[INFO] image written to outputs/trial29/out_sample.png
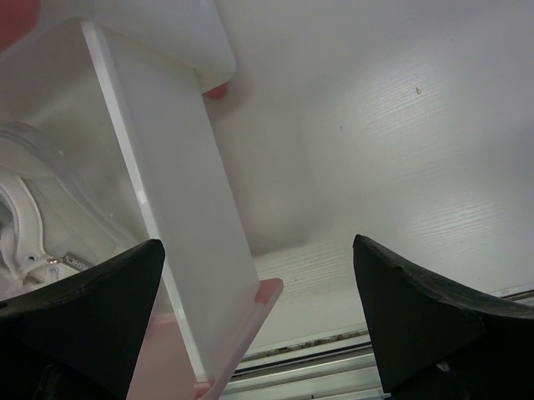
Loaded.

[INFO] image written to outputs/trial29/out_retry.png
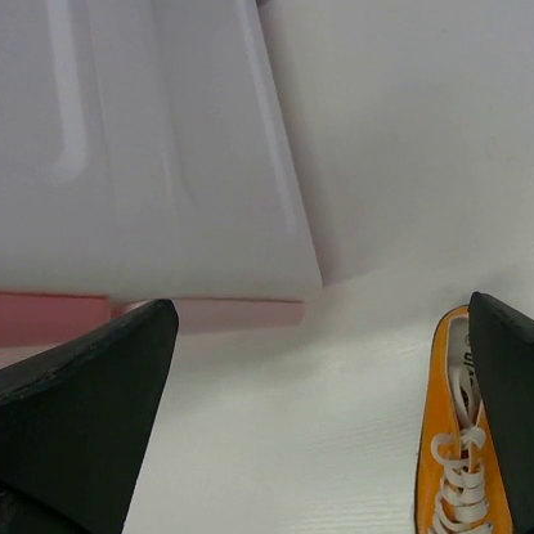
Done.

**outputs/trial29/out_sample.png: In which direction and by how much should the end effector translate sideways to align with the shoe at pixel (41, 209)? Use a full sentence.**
Lining my fingers up with the shoe at pixel (41, 209) takes a sideways move of 7.6in left.

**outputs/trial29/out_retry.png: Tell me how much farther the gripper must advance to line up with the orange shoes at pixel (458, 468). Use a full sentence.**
For the fingertips to be even with the orange shoes at pixel (458, 468), the arm must advance 1.1in.

